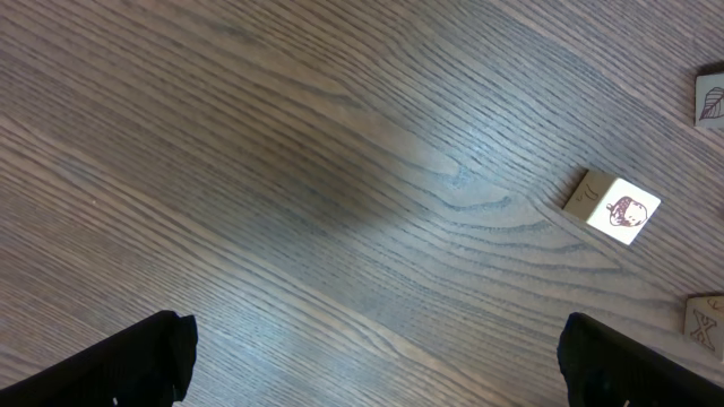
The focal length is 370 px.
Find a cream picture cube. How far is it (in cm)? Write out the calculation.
Location: (705, 306)
Endpoints: (703, 297), (703, 348)
Size in the image = 348 − 297 = 51 px
Real size ≈ 3.3 cm
Distance from the camera = focal length × real size / size in the image = 370 × 3.3 / 51 = 23.9 cm
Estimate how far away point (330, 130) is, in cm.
22.8
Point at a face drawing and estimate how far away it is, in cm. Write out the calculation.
Location: (629, 214)
Endpoints: (611, 211), (646, 211)
Size in the image = 646 − 611 = 35 px
Real size ≈ 2.0 cm
Distance from the camera = focal length × real size / size in the image = 370 × 2.0 / 35 = 21.1 cm
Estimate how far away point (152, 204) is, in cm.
24.0
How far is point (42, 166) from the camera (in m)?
0.235
